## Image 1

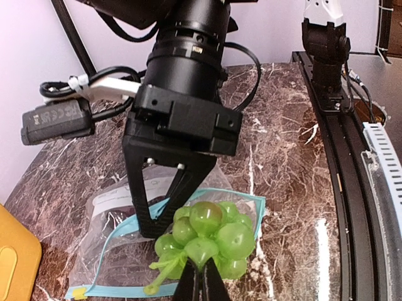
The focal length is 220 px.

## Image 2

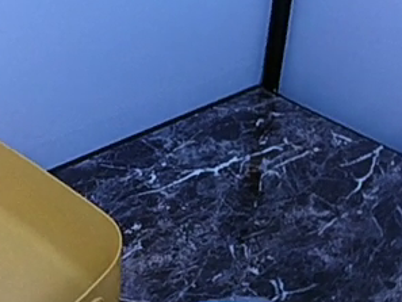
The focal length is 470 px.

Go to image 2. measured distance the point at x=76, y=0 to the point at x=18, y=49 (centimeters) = 11
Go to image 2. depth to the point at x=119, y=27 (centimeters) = 69
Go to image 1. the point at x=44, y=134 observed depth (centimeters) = 12
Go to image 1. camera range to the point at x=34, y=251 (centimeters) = 25
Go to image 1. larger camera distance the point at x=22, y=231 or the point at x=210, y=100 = point at x=22, y=231
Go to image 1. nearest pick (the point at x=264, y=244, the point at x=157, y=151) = point at x=157, y=151
